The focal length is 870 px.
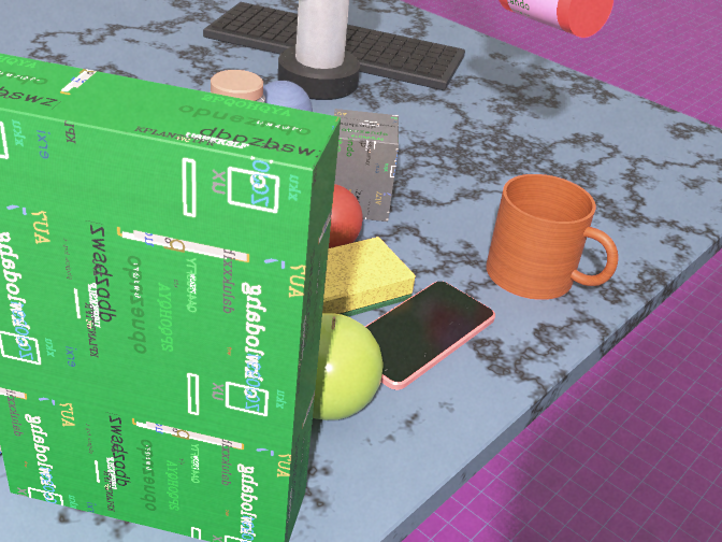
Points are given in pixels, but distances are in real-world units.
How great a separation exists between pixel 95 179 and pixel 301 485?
0.263 meters

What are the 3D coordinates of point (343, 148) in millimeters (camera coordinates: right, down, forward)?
(-17, -120, 859)

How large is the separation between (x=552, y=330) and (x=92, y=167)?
489 millimetres

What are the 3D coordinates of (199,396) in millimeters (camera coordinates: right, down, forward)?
(-92, 71, 497)

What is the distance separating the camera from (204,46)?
4.017 feet

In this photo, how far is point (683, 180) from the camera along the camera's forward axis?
104.8 centimetres

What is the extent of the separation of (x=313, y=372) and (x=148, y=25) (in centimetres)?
89.1

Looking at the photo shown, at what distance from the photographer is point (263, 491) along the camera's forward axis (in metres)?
0.534

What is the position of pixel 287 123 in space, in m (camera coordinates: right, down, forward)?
(-0.036, -0.073, 0.430)

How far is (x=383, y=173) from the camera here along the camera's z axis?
0.874 meters

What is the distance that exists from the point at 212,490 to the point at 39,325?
148mm

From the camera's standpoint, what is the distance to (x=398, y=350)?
2.412ft

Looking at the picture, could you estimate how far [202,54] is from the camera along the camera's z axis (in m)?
1.203

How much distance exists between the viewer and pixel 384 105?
1130mm

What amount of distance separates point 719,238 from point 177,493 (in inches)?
26.36

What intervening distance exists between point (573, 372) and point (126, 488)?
0.393 m

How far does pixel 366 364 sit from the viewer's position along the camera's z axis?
63.8 cm

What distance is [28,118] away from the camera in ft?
1.355
